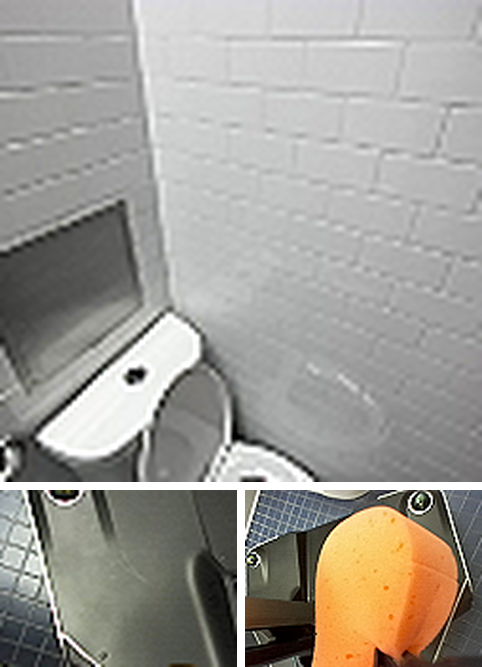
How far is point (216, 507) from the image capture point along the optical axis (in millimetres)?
433

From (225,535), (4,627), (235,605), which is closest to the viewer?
(235,605)

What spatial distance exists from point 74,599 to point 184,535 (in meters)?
0.174

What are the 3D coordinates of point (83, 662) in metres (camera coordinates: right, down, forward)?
(-0.045, 0.111, 0.376)

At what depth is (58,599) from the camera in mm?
377

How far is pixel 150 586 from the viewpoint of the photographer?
15.05 inches

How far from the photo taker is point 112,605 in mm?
378

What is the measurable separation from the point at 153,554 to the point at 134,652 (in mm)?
135

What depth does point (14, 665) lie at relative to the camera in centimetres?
66.2

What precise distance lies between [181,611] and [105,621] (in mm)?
103

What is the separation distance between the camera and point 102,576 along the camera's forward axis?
0.384m

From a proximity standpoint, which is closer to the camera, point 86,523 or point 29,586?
point 86,523

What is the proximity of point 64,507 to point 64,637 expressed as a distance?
17.1cm

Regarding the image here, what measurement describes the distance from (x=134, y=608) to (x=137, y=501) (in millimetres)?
150

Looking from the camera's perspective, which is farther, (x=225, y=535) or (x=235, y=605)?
(x=225, y=535)

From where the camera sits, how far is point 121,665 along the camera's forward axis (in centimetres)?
36.4

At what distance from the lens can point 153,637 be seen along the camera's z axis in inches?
14.65

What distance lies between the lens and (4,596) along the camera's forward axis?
0.667 meters

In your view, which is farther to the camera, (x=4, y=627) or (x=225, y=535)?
(x=4, y=627)

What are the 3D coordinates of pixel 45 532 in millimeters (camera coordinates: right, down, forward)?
(-94, -60, 391)

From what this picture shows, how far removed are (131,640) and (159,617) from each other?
0.158ft

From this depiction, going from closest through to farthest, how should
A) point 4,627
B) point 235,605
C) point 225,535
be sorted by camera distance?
point 235,605 < point 225,535 < point 4,627

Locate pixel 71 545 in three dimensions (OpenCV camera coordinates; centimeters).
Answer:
(-6.1, -4.3, 38.9)
